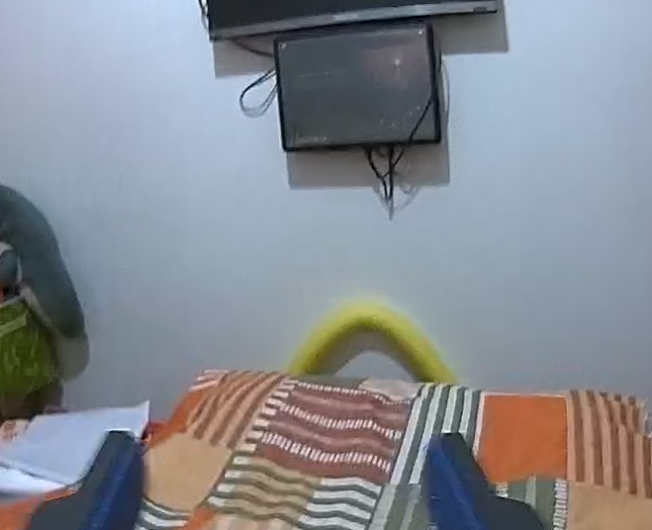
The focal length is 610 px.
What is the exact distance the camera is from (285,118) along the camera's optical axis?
1468 millimetres

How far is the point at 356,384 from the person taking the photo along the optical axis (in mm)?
894

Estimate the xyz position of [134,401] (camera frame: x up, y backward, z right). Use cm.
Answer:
(-43.2, -183.7, -60.5)

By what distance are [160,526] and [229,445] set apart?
16.2cm

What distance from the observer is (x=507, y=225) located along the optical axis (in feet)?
4.826

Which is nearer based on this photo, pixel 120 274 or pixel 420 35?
pixel 420 35

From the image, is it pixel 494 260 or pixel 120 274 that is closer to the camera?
pixel 494 260

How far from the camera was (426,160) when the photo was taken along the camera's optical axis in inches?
58.54

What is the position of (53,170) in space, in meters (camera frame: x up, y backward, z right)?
(0.300, -1.742, -0.832)

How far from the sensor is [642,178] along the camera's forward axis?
1360mm

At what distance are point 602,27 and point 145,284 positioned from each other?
4.691 feet

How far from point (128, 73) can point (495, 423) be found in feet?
4.562

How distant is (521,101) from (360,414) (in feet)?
3.082

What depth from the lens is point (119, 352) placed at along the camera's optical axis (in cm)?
181.5

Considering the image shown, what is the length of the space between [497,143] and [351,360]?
67.5 centimetres

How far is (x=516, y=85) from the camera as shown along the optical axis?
4.573 feet

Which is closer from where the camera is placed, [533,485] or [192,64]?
[533,485]

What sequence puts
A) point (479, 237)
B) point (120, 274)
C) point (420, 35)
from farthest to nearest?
point (120, 274) → point (479, 237) → point (420, 35)

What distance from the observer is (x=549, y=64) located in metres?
1.364

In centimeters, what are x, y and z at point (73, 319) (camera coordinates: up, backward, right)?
(-16.0, -172.1, -75.4)

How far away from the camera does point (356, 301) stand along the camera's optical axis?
63.08 inches

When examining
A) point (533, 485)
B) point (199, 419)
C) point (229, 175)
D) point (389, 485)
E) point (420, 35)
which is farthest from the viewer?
point (229, 175)

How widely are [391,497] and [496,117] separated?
1.038 meters
